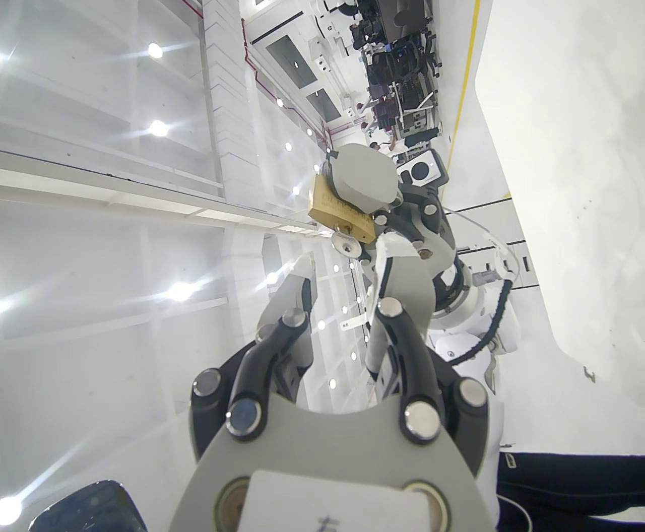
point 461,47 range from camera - 2.43 m
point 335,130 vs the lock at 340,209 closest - the lock at 340,209
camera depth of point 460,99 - 3.00 m
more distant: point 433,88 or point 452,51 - point 433,88
